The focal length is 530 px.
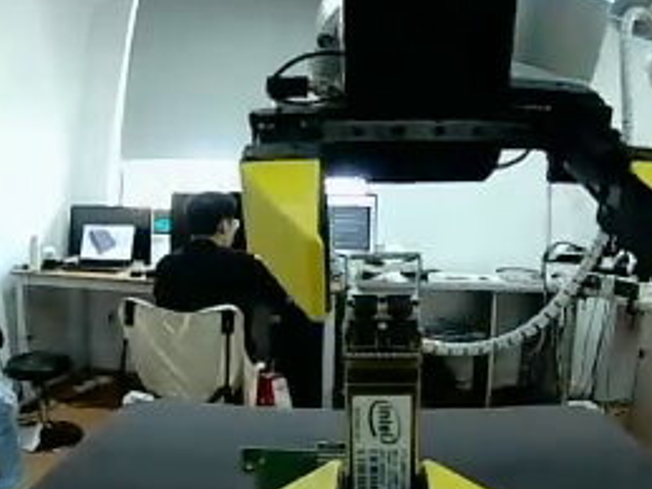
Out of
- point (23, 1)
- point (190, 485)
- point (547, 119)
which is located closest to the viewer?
point (547, 119)

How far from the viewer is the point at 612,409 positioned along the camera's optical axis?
8.210ft

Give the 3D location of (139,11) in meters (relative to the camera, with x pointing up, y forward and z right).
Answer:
(1.578, 3.210, -1.293)

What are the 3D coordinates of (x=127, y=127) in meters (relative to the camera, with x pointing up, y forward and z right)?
(0.766, 3.246, -1.309)

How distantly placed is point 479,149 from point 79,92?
3619 mm

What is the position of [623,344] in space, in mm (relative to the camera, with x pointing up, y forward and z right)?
(-505, 2378, 1514)

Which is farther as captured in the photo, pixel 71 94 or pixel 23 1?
pixel 71 94

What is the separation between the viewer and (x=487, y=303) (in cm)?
283.3

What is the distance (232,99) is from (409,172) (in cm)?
316.4

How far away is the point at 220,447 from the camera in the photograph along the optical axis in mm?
583

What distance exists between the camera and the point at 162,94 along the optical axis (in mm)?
3221

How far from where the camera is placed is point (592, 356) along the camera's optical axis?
254.3 cm

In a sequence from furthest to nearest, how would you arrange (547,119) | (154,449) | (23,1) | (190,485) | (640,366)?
(23,1) > (640,366) > (154,449) > (190,485) > (547,119)

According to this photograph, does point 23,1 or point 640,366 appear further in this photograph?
point 23,1

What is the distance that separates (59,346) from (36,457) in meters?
1.267

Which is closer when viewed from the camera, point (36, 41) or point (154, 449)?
point (154, 449)

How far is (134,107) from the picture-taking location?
10.626 feet

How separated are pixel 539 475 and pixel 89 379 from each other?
3147mm

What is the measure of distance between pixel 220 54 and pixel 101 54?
0.870 meters

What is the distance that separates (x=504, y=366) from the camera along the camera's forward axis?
2.804 meters

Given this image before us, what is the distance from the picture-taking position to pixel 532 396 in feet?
8.813

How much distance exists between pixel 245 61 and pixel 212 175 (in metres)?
0.739

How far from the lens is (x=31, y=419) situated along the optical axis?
2173mm
